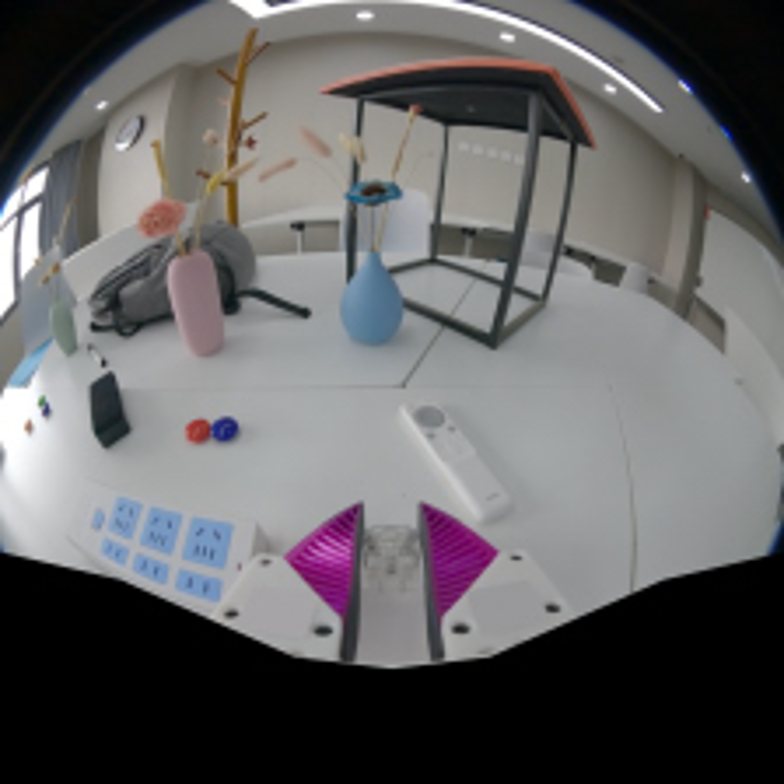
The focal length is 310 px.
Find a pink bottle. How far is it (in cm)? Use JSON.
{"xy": [194, 288], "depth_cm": 33.2}
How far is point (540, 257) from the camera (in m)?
1.027
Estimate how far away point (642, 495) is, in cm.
24.1
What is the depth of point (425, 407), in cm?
31.7
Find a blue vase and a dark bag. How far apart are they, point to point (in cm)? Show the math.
Blue vase: pixel (372, 306), depth ≈ 39.5 cm
Dark bag: pixel (145, 281), depth ≈ 41.0 cm
Gap across the image ≈ 46.1 cm
Depth gap = 41.0 − 39.5 = 1.5 cm
Straight-line distance = √(gap across the image² + depth gap²) = √(46.1² + 1.5²) = 46.1 cm
